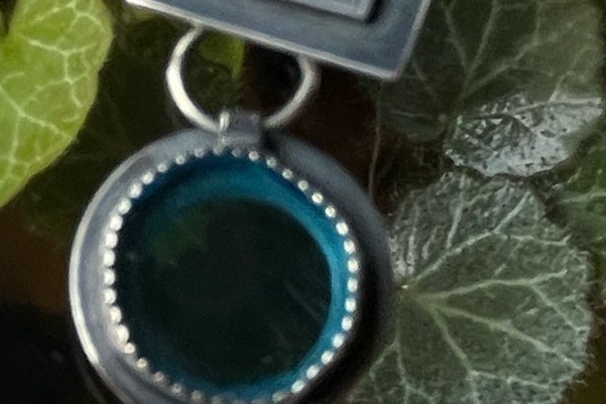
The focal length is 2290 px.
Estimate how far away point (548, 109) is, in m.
0.165
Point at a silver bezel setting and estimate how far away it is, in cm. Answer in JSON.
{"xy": [119, 334], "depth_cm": 15.6}
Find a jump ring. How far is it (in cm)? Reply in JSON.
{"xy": [214, 121], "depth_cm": 16.0}
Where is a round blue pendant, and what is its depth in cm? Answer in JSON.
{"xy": [230, 284], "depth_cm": 15.7}
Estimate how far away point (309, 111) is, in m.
0.166
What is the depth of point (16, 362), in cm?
16.5
